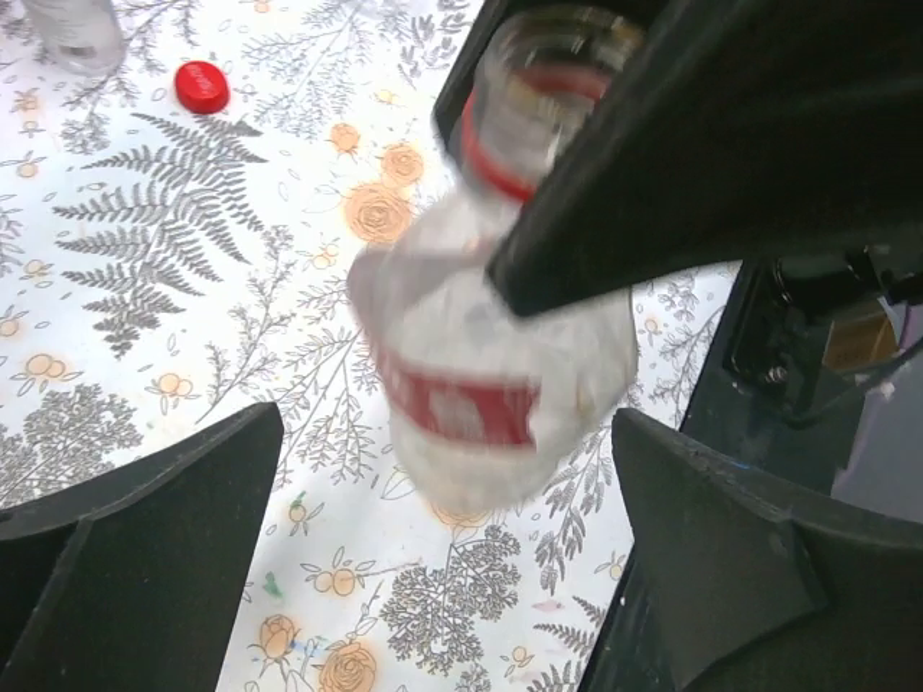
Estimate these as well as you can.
Which way, right or left, should the translucent printed bottle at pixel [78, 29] be shifted to be centred horizontally in the image? -> right
Is the straight-line distance from the robot's fingertips to the red cap at pixel [204, 92] more than 40 centimeters? Write 1 for yes and 0 for no. -> 0
Determine whether a 40 centimeters forward translation of the gripper leaves the fingertips short of the point level with the translucent printed bottle. Write 1 for yes and 0 for no. -> 0
